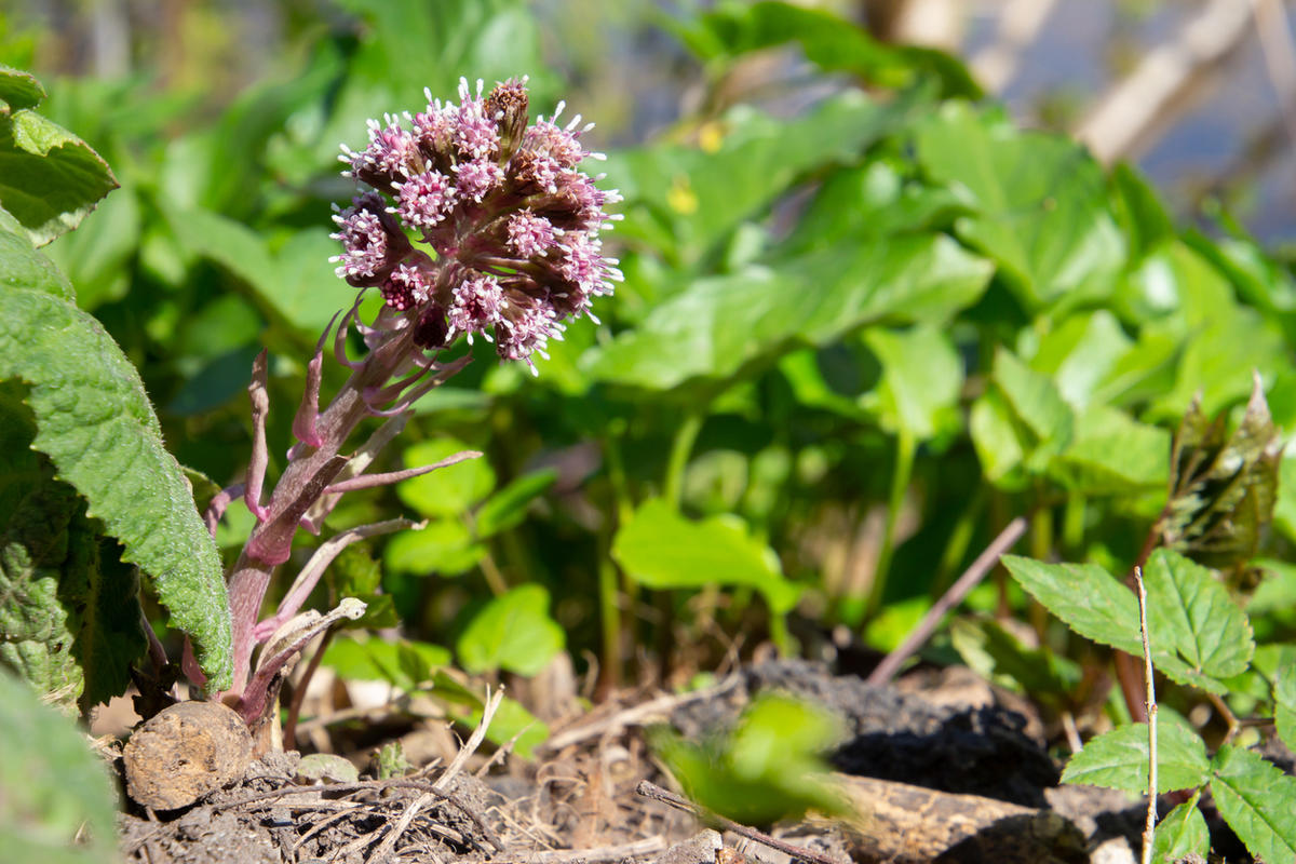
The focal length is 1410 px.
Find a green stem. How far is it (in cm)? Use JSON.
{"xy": [892, 515], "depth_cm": 49.8}
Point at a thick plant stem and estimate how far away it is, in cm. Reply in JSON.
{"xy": [296, 495], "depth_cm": 31.3}
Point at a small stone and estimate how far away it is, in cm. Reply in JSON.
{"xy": [186, 754], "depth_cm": 30.2}
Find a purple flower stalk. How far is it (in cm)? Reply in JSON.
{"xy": [434, 296], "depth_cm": 29.9}
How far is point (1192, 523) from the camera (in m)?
0.400
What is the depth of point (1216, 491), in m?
0.397
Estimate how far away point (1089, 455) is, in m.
0.425
